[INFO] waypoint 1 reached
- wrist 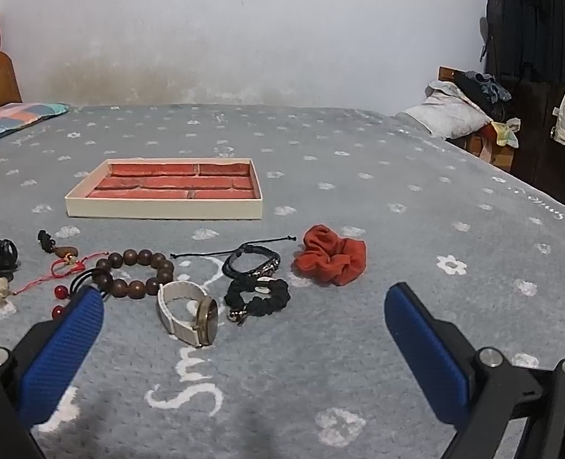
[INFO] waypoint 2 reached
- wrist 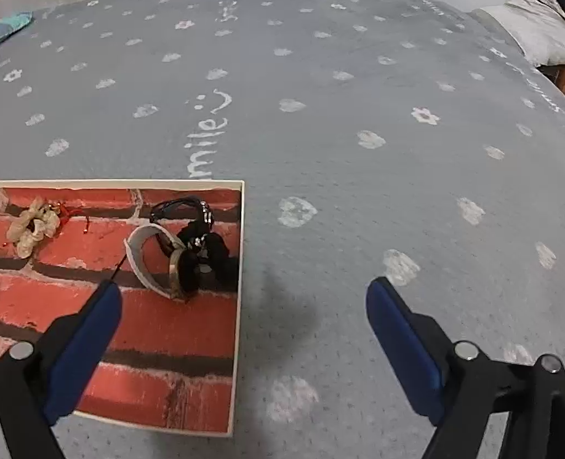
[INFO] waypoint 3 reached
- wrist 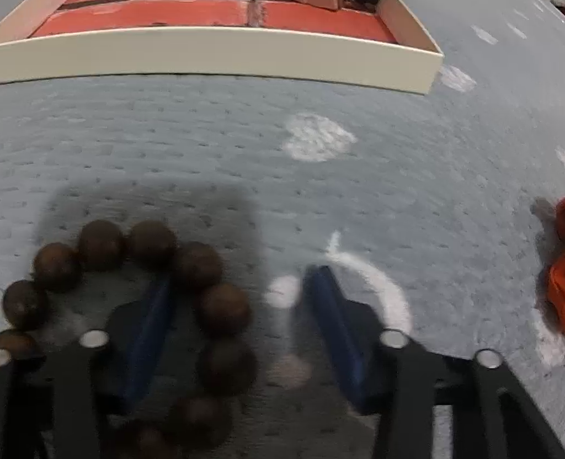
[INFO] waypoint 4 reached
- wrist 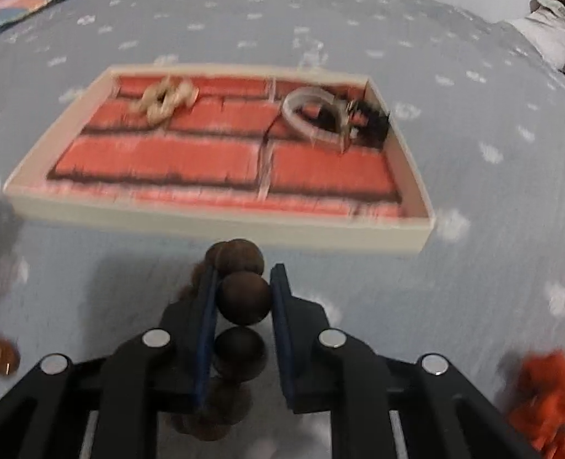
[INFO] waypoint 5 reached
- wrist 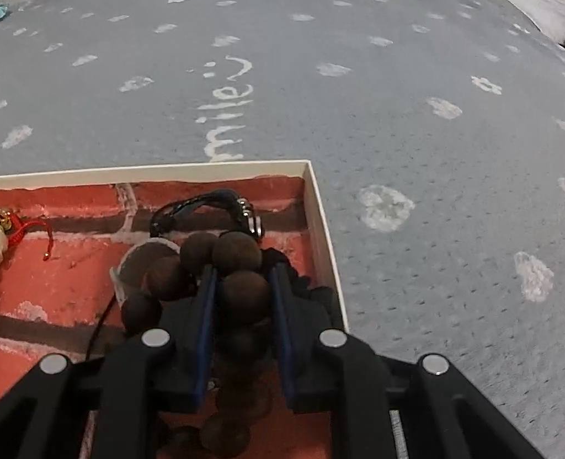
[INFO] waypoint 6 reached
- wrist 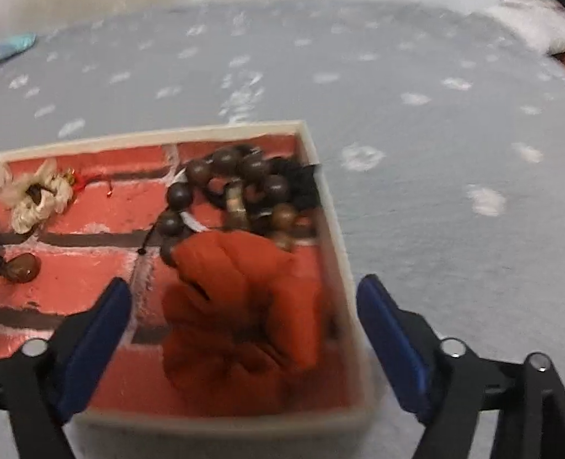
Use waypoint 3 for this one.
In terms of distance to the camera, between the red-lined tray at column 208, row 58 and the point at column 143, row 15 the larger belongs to the point at column 143, row 15.
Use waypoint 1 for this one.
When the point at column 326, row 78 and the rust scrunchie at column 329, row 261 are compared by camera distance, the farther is the point at column 326, row 78.
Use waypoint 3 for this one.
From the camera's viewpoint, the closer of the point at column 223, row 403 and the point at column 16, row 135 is the point at column 223, row 403.
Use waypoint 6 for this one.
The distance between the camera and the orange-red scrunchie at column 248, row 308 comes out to 15 centimetres.
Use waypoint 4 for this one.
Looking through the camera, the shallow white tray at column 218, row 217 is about 21 centimetres away.
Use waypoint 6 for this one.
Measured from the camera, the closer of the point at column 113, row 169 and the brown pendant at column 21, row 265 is the brown pendant at column 21, row 265.
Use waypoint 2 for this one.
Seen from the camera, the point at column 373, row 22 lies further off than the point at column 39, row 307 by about 50 centimetres.
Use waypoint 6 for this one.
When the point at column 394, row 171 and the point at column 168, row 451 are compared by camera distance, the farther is the point at column 394, row 171.
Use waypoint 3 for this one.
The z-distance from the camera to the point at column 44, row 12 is 21 centimetres.
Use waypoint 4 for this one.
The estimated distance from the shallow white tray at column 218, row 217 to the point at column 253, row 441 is 14 centimetres.
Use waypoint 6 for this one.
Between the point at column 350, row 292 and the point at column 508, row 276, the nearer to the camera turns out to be the point at column 350, row 292.
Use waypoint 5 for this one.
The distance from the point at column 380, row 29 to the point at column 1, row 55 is 73 centimetres.
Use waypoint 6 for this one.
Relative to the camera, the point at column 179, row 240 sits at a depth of 21 centimetres.
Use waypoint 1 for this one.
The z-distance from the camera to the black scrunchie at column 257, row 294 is 37 centimetres.
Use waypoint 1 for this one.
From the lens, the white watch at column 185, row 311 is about 33 centimetres away.
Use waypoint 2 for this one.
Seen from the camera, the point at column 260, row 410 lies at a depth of 23 centimetres.
